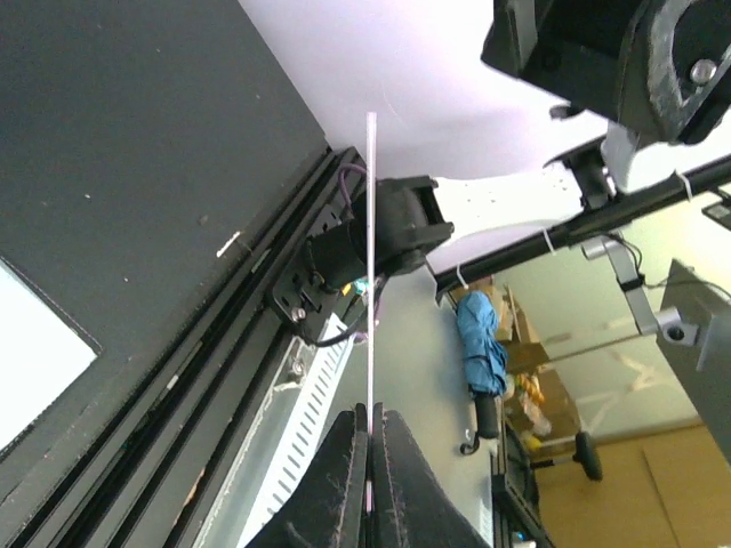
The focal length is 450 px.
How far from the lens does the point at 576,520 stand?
3152 mm

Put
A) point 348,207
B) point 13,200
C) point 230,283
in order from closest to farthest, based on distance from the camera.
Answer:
point 13,200, point 230,283, point 348,207

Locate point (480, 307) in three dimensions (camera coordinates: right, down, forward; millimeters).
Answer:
(211, 55, 834)

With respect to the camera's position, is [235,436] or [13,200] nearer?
[13,200]

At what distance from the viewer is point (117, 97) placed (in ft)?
1.14

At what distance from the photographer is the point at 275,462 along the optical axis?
0.34 m

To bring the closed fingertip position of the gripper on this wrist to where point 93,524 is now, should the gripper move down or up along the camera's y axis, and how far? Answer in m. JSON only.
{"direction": "down", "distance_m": 0.094}

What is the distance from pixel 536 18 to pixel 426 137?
21.94 inches

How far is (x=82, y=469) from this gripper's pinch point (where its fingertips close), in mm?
223

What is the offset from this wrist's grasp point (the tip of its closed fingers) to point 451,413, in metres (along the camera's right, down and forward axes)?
(0.128, 0.173, 0.582)

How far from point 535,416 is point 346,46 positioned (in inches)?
138.03

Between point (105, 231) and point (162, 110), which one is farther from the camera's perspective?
point (162, 110)

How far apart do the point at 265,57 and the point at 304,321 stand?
0.38 m

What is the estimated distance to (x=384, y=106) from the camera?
2.254 ft

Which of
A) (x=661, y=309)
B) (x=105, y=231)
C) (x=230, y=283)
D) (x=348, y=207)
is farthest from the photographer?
(x=661, y=309)

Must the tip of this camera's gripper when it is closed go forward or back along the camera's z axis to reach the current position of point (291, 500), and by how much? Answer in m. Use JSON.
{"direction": "back", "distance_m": 0.038}

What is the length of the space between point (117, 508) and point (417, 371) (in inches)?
17.36

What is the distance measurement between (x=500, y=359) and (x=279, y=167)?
1.665 ft

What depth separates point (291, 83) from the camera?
62.9cm

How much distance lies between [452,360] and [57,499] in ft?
2.03

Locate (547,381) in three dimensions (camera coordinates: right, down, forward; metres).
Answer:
(1.420, 0.816, 3.506)

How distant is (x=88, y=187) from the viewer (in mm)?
297

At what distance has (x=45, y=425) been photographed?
0.23 m

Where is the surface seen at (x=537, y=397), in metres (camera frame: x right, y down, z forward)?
(1.354, 0.952, 3.543)

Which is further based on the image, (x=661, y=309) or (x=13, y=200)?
(x=661, y=309)

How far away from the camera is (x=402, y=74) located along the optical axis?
65.6 cm

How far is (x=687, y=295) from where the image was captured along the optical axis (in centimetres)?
80.3
